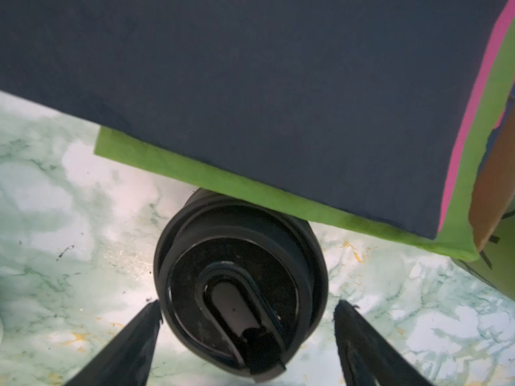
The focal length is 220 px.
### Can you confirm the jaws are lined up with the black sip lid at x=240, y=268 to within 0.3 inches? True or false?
False.

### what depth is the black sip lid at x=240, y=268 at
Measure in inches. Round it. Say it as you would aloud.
Four inches.

